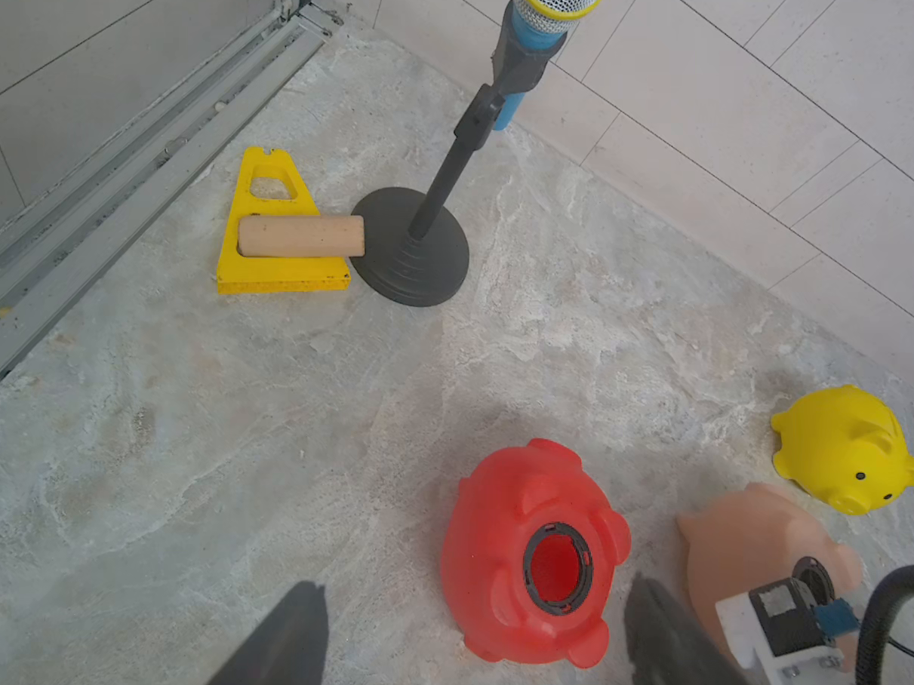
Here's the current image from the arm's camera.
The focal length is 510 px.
The lateral correction needed for the peach piggy bank near (751, 536) is to the right.
In the pointing direction, the distance still to close between the jaws and the peach piggy bank near (751, 536) is 199 mm.
